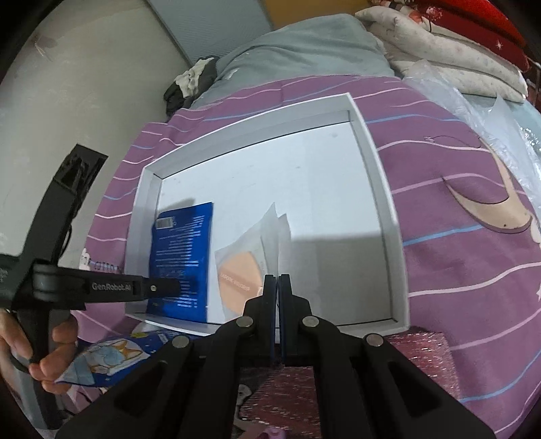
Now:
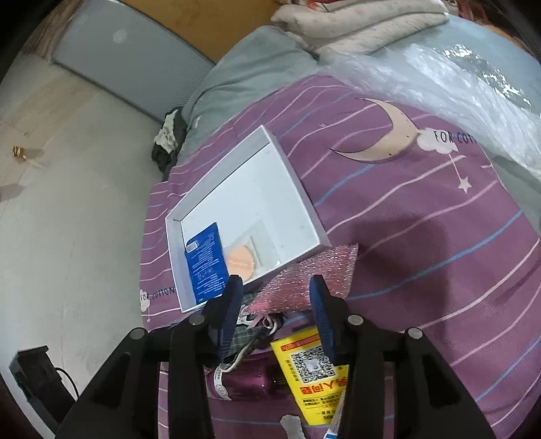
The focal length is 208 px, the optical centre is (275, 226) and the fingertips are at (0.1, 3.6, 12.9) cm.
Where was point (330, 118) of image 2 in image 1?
[437, 136]
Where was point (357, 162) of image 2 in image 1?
[467, 214]
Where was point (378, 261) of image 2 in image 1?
[464, 371]
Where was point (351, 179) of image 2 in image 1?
[456, 234]
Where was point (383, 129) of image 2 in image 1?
[500, 188]
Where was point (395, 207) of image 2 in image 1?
[493, 301]
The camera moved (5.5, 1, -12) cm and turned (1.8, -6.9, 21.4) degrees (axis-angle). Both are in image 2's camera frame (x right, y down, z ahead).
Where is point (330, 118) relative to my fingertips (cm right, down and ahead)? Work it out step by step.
Match in image 1: (437, 136)
Lens distortion: too large to triangulate
Estimated depth ≈ 24.2 cm
Right of the camera ≈ 7.2 cm
Down from the camera ≈ -14.5 cm
Offset = (right, down, depth) - fingertips = (7.2, -14.5, 24.2) - (0.1, 3.6, 12.9) = (7.1, -18.1, 11.3) cm
Would closing now pinch that exact spot? no
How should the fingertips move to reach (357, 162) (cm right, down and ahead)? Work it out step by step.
Match in image 1: (467, 214)
Lens distortion: too large to triangulate
Estimated depth ≈ 21.1 cm
Right of the camera ≈ 9.1 cm
Down from the camera ≈ -7.2 cm
Offset = (right, down, depth) - fingertips = (9.1, -7.2, 21.1) - (0.1, 3.6, 12.9) = (9.0, -10.8, 8.2) cm
Would closing now pinch that exact spot? no
